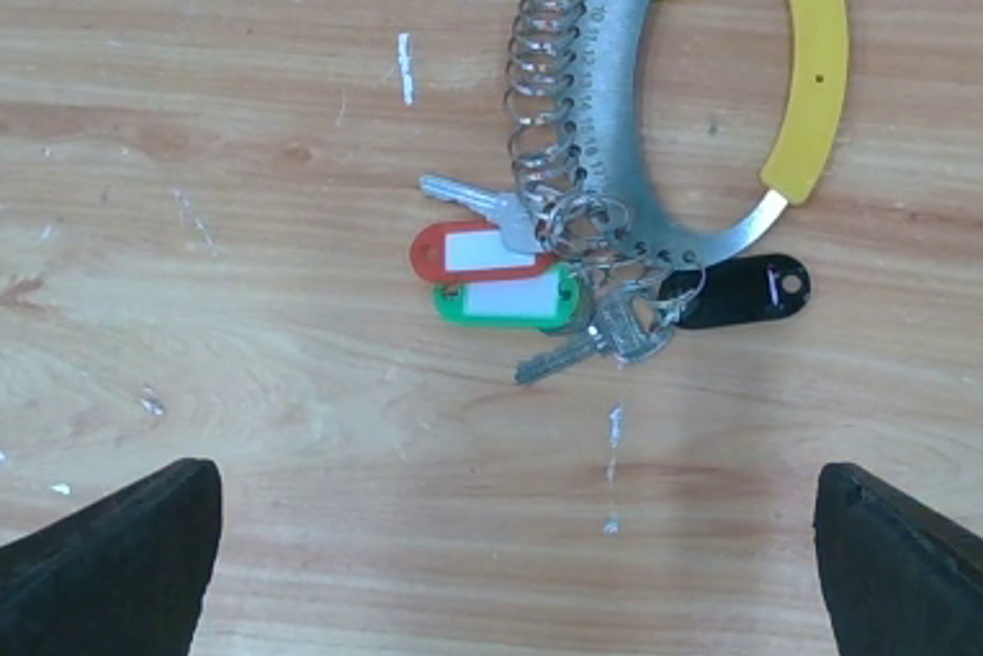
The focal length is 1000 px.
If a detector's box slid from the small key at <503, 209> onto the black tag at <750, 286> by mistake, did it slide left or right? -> right
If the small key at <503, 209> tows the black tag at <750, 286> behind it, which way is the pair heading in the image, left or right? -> left
